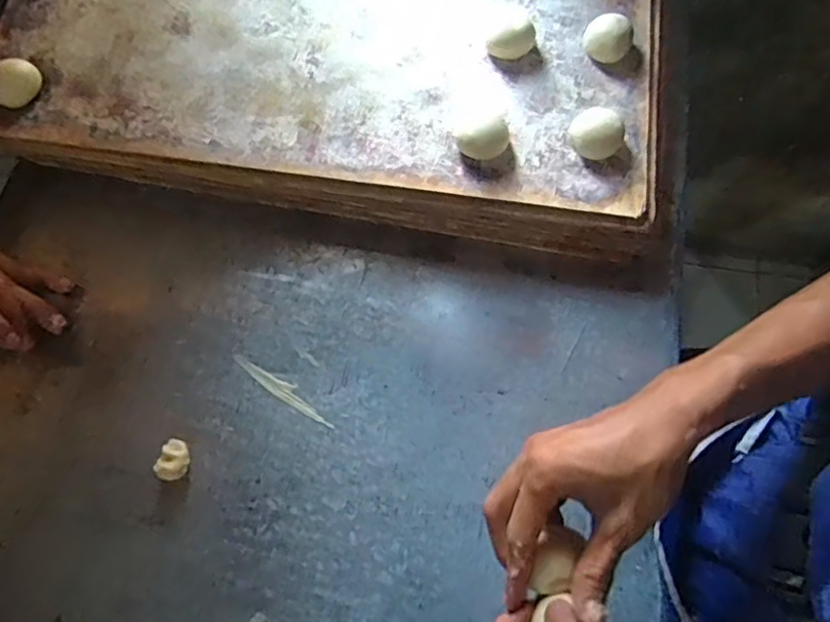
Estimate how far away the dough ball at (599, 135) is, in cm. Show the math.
Edge pixels: (567, 135), (625, 135)
Real size ≈ 4.8 cm
Apparent size = 625 - 567 = 58 px
Focal length ≈ 610 px
Distance from the camera = focal length × real size / apparent size = 610 × 4.8 / 58 = 50.5 cm
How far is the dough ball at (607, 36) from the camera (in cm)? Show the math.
Edge pixels: (607, 12), (607, 66)
Real size ≈ 4.7 cm
Apparent size = 66 - 12 = 54 px
Distance from the camera = focal length × real size / apparent size = 610 × 4.7 / 54 = 53.1 cm
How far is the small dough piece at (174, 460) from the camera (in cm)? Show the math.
Edge pixels: (171, 438), (171, 482)
Real size ≈ 3.4 cm
Apparent size = 482 - 438 = 44 px
Distance from the camera = focal length × real size / apparent size = 610 × 3.4 / 44 = 47.1 cm
